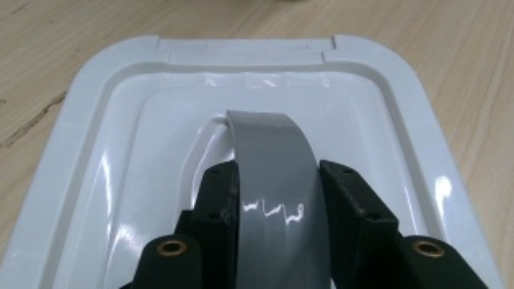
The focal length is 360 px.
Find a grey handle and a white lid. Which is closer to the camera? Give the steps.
Grey handle: at (276, 216), depth ≈ 7.9 cm
White lid: at (103, 157), depth ≈ 15.6 cm
Compare the depths: 7.9 < 15.6
Closer to the camera: grey handle
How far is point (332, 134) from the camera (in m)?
0.159
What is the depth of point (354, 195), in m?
0.078
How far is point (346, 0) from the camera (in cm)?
22.8
